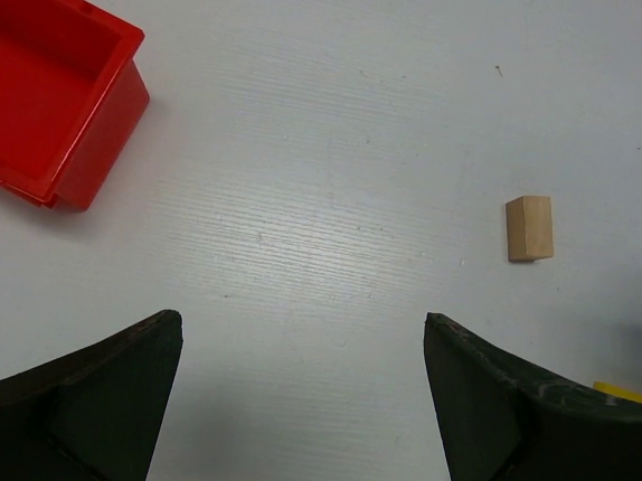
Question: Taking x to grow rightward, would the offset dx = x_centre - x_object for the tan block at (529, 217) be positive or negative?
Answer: negative

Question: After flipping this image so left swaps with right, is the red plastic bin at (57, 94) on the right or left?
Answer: right

